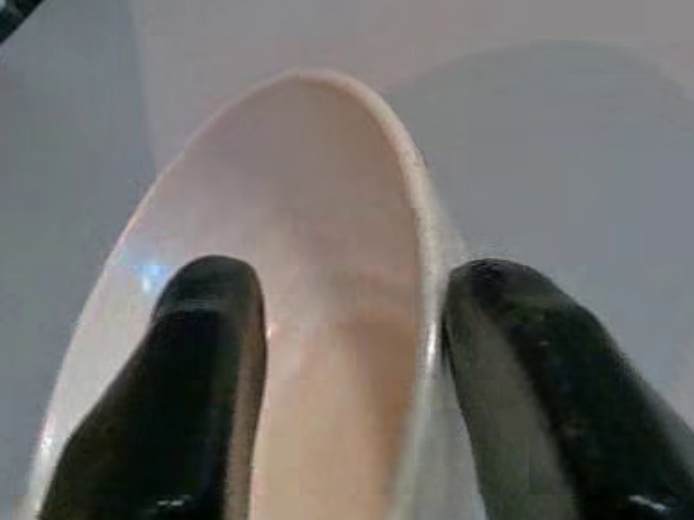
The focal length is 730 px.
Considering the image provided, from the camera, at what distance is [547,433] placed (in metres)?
0.07

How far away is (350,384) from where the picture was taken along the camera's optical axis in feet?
0.61

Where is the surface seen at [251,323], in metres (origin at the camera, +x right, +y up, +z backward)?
(-0.011, -0.007, -0.084)

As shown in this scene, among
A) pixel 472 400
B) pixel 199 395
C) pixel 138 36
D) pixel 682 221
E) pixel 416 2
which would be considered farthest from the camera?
pixel 138 36

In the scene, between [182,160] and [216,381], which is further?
[182,160]

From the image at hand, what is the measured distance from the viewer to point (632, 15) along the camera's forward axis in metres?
0.21

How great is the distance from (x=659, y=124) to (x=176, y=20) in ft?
0.88

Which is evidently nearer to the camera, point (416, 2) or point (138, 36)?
point (416, 2)

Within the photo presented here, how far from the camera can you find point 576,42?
0.22m

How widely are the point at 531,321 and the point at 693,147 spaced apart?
0.437 feet

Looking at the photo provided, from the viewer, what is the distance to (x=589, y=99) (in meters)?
0.21

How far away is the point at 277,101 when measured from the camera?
0.626 feet

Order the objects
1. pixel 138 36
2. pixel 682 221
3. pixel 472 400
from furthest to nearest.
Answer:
1. pixel 138 36
2. pixel 682 221
3. pixel 472 400

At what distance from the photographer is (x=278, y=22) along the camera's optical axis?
321 mm

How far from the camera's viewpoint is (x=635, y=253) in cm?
18.5

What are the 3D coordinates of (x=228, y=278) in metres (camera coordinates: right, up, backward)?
(-0.014, -0.002, -0.089)

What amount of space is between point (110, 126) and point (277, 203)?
0.21 metres

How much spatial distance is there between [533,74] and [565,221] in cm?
5.3

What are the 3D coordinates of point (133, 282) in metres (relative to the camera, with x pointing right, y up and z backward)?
(-0.062, -0.006, -0.212)

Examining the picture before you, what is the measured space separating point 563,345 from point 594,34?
17.1cm

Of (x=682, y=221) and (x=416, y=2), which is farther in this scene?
(x=416, y=2)

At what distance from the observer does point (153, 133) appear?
0.35 metres
